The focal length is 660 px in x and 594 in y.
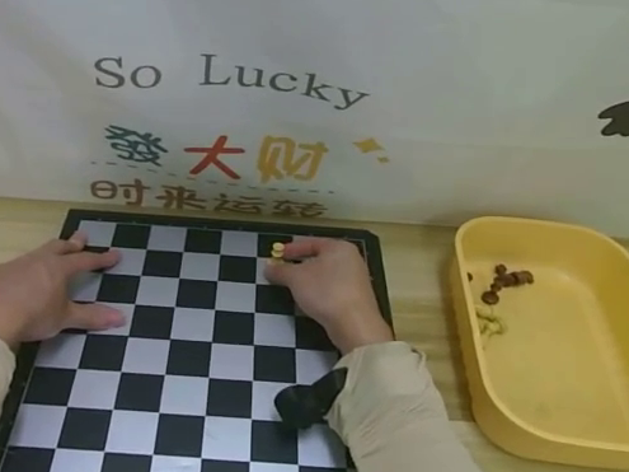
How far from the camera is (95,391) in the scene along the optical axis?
20.20 inches

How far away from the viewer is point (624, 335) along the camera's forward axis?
24.70 inches

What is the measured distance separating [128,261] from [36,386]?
0.151 metres

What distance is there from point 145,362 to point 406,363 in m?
0.210

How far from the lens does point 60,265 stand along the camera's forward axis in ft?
1.693

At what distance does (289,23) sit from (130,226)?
0.971 ft

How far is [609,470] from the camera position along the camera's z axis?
55.6 cm

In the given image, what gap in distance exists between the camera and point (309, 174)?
617mm

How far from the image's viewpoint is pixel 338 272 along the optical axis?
53.8 cm

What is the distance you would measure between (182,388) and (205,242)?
0.169 meters

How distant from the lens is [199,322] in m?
0.573

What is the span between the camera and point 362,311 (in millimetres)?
508

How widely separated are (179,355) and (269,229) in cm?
18.3

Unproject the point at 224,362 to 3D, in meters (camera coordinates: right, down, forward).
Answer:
(-0.075, 0.116, 0.550)

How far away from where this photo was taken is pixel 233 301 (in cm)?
59.5

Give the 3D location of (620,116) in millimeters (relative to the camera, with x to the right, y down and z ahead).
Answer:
(235, -105, 539)

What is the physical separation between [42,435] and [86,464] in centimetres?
4.2

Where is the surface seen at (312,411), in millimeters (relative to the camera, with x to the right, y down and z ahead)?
(-3, 141, 494)

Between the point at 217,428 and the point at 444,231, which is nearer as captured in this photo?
the point at 217,428
